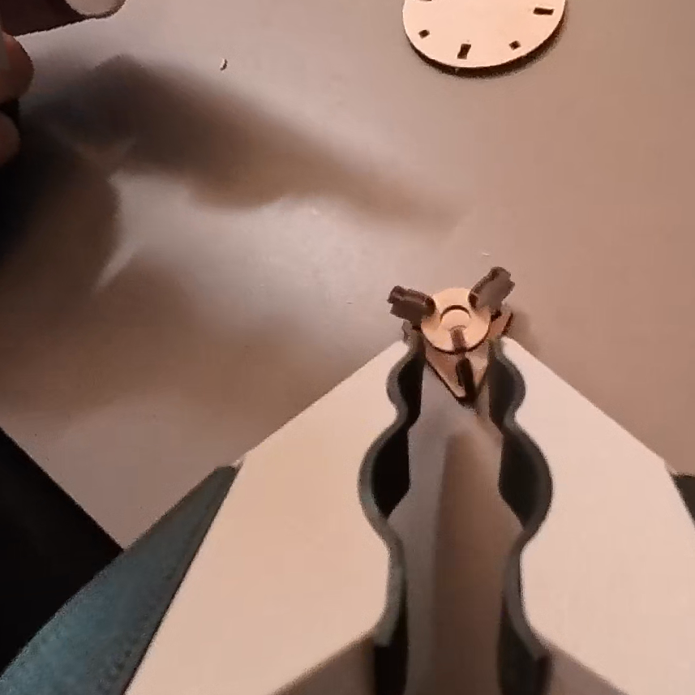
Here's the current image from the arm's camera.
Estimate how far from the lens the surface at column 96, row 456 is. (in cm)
Approx. 19.0 cm
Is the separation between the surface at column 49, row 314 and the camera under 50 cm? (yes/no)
Yes
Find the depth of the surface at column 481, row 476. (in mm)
Approx. 157 mm
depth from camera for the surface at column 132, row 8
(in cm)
Approx. 26.7 cm
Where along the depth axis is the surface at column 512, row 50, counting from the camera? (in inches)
Approx. 8.2 in
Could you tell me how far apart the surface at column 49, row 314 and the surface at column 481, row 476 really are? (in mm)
Approx. 140 mm
